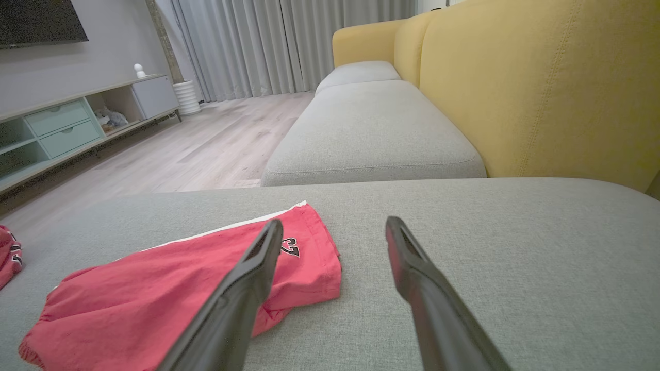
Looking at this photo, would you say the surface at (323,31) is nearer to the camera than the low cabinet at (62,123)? no
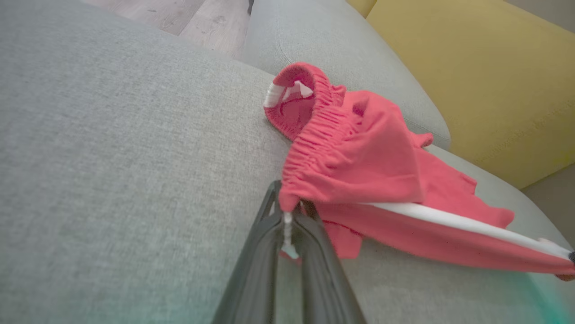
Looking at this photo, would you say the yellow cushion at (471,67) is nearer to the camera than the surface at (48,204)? no
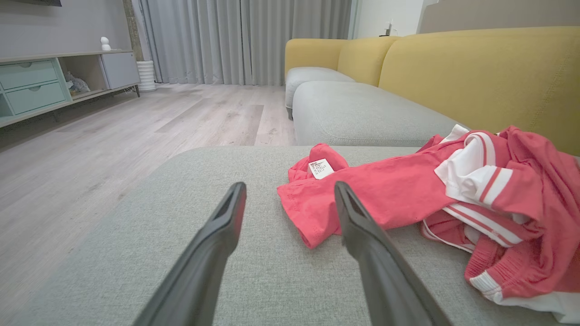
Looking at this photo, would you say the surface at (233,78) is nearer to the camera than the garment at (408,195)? no
